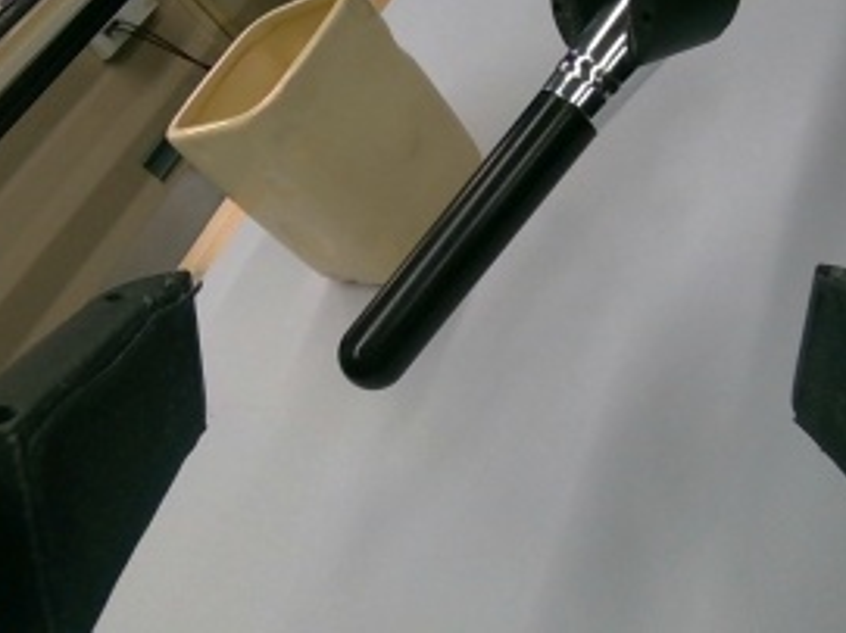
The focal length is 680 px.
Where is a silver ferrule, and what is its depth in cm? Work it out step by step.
Position in the image: (594, 67)
Edge pixels: (581, 39), (628, 75)
Span in the image = √((628 − 581)² + (75 − 39)²) = 59 px
Physical span ≈ 1.4 cm
Depth = focal length × physical span ÷ span in the image = 680 × 1.4 ÷ 59 = 16.1 cm
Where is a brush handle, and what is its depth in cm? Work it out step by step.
Position in the image: (463, 244)
Edge pixels: (353, 381), (573, 106)
Span in the image = √((573 − 353)² + (381 − 106)²) = 352 px
Physical span ≈ 8.0 cm
Depth = focal length × physical span ÷ span in the image = 680 × 8.0 ÷ 352 = 15.5 cm
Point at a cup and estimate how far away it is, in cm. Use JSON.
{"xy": [319, 129], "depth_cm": 25.4}
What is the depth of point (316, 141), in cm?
25.4
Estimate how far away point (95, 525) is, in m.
0.07
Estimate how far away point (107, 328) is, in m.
0.08
